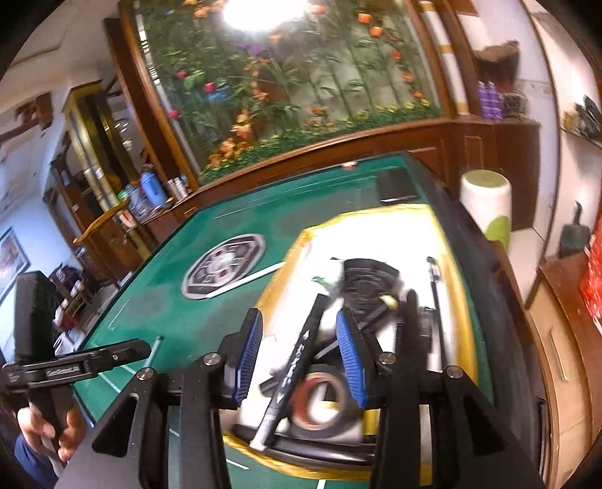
Input: Judge whether the round grey emblem at pixel 225,271 lies more than 20 centimetres away from the camera. Answer yes or no.
Output: Yes.
Input: Judge whether pixel 371,356 lies more than 10 centimetres away from the camera. Answer yes or no.
Output: No.
Input: Judge whether the dark phone-like slab at pixel 398,184 lies more than 20 centimetres away from the camera. Answer yes or no.
Output: Yes.
Input: Judge whether pixel 324,155 lies more than 52 centimetres away from the camera. Answer yes or no.
Output: Yes.
Input: Judge whether pixel 356,151 lies more than 90 centimetres away from the camera. Answer yes or no.
Output: Yes.
Input: Judge whether pixel 259,322 lies more than 8 centimetres away from the camera. Answer yes or no.
Output: Yes.
Input: The round grey emblem at pixel 225,271 from the dark phone-like slab at pixel 398,184, distance? Reply in plain English.
Output: Close to 37.7 centimetres.
Input: Which is at a greater distance from the camera, pixel 157,185 or pixel 218,238? Reply in plain English.
Output: Pixel 157,185 is further away.
